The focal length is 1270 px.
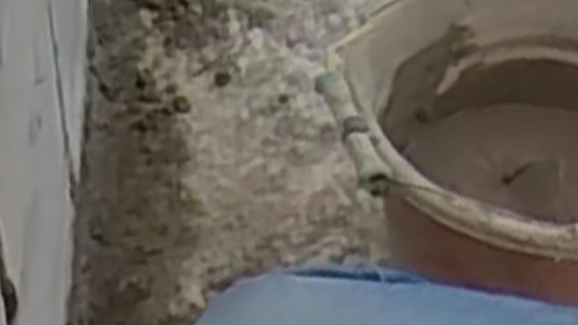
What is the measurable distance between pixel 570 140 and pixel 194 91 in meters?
0.331

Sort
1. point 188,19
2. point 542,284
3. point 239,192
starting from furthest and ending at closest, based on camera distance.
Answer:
point 188,19, point 239,192, point 542,284

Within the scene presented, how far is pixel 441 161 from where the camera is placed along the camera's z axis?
3.091 feet

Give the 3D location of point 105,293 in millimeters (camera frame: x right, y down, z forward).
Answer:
(-132, 95, 923)

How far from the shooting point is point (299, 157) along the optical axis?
103.8 cm

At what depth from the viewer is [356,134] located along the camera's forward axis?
751 mm

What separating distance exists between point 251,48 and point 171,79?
8.5 centimetres

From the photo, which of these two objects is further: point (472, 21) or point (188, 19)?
point (188, 19)

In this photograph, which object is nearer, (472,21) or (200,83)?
(472,21)

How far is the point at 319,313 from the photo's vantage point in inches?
20.38

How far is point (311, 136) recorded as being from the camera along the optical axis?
1.052m

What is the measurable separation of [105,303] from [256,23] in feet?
1.153

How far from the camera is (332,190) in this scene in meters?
1.016

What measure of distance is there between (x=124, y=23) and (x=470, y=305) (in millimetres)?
683

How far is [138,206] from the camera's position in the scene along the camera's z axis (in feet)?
3.210

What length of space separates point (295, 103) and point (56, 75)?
262mm

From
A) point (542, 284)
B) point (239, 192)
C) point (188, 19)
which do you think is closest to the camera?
point (542, 284)

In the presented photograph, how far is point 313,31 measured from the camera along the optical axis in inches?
45.71

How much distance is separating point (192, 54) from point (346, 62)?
33.3 centimetres

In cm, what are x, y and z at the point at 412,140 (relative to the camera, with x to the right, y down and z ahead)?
(9.2, -1.6, 93.9)

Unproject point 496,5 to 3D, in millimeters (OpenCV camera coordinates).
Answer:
(152, -115, 927)

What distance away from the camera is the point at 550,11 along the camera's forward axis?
3.066 ft

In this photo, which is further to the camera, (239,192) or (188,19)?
(188,19)
